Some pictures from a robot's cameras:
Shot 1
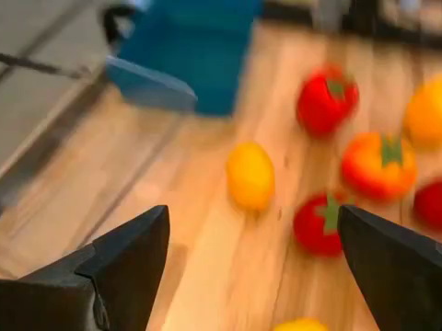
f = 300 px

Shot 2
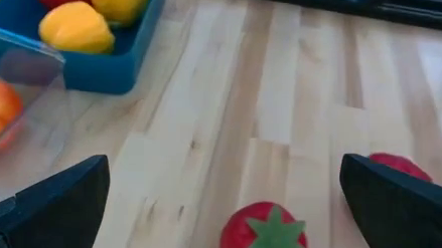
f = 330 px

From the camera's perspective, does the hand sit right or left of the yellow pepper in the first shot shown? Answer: left
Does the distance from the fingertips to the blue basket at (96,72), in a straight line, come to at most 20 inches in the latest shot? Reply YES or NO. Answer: YES
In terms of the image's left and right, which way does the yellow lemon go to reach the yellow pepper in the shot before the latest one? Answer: right
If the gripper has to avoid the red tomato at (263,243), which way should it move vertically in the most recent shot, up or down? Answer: up
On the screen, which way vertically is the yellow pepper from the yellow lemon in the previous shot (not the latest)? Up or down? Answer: up
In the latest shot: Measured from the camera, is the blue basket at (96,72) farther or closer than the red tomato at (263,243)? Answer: farther
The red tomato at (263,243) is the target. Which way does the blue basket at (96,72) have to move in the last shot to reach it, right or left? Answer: right
